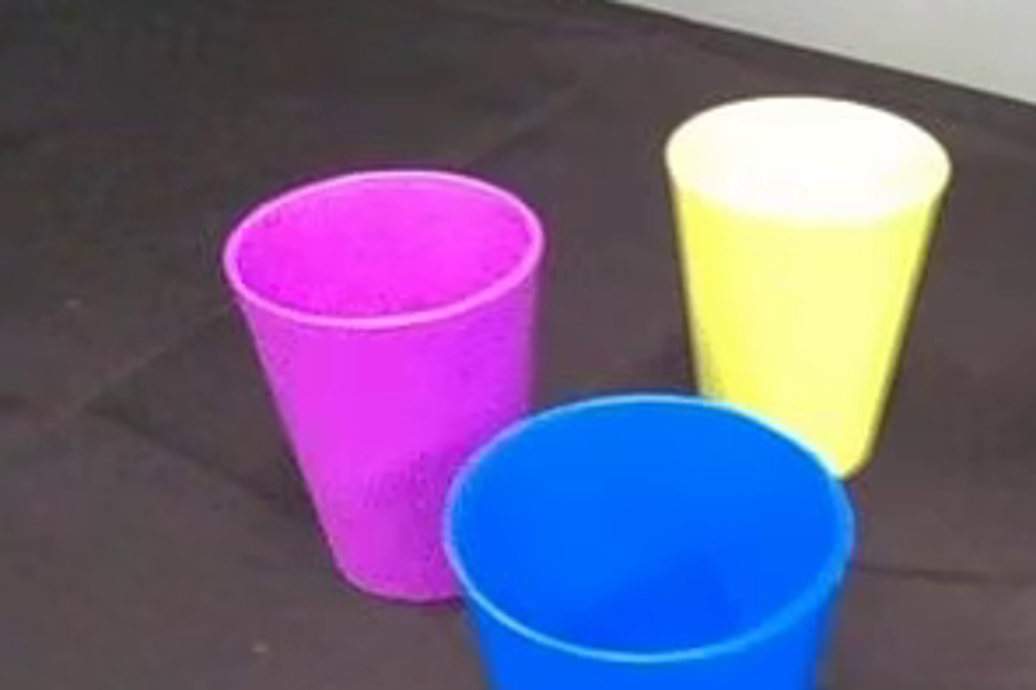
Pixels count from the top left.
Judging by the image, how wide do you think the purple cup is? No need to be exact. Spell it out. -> fifty-four millimetres
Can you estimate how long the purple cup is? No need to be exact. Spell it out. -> ninety-five millimetres
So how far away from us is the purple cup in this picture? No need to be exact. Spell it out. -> two hundred sixty-five millimetres
